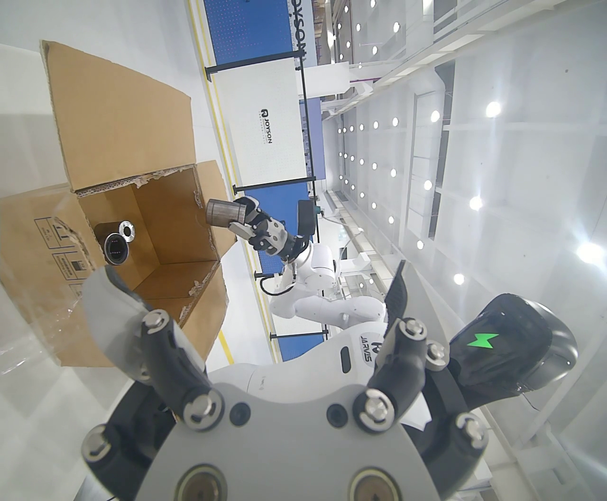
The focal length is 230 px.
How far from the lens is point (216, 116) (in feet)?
8.564

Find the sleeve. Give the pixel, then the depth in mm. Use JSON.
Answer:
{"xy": [223, 212], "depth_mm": 429}

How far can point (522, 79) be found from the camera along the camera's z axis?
355.7 cm

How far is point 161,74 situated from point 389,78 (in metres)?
6.780

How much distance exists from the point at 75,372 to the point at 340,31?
10282 mm

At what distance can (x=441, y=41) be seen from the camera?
4.169 meters

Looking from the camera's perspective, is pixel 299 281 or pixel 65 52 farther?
pixel 299 281

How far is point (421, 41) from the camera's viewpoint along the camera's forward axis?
478.0cm

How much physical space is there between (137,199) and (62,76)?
36.1cm

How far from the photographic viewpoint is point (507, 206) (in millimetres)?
4311

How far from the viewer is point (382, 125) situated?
736.7 cm

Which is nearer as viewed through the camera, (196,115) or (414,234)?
(196,115)

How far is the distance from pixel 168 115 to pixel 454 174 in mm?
6714

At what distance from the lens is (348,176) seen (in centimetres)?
897.3

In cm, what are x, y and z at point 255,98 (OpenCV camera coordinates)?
(-39.4, -176.4, 252.0)

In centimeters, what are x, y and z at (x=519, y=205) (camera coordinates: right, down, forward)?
(441.9, -94.8, 408.6)

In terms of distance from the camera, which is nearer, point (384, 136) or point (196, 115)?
point (196, 115)

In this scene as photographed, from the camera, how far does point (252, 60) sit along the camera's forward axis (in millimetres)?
2345
